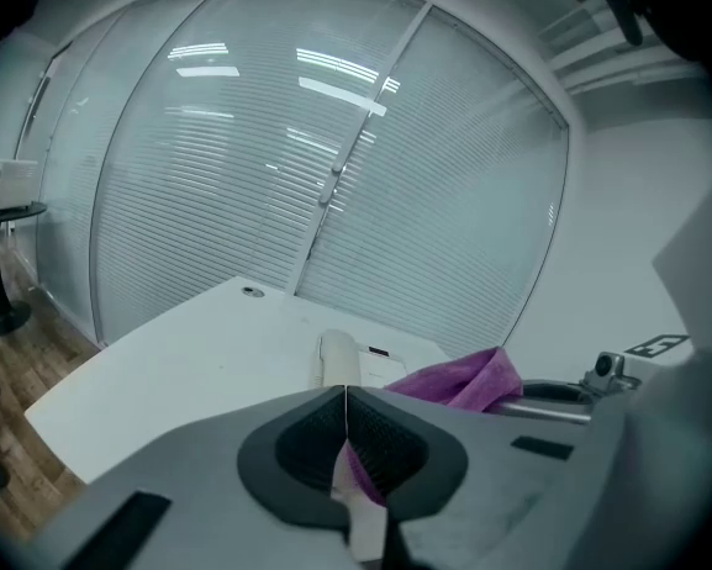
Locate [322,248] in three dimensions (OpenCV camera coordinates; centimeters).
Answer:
(-11.0, -12.2, 61.0)

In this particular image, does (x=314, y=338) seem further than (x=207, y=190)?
No

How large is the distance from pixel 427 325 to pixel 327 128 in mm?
807

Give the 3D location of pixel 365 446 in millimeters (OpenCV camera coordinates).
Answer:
(6, 82, 76)

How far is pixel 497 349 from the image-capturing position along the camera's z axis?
0.120 meters

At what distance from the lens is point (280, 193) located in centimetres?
53.2

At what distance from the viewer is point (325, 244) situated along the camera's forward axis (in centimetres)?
60.8

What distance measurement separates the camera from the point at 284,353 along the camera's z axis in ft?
1.018

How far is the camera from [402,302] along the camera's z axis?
700 millimetres

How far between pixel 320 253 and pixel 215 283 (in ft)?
1.284

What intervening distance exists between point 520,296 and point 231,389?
1.154 metres

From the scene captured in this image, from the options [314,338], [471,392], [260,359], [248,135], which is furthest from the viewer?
[248,135]

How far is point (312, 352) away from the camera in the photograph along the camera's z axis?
35.2cm

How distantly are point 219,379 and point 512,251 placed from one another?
1.066m

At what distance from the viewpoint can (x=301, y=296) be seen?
2.099ft

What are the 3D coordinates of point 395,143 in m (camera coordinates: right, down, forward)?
(0.136, -0.479, 0.547)

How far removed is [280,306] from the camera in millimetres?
495

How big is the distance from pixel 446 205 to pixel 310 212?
18.87 inches

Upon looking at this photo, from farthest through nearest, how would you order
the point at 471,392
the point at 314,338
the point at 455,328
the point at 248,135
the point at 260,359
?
1. the point at 455,328
2. the point at 248,135
3. the point at 314,338
4. the point at 260,359
5. the point at 471,392

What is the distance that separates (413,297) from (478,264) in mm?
313

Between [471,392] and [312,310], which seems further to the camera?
[312,310]

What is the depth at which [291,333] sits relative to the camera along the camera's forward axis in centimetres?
38.5
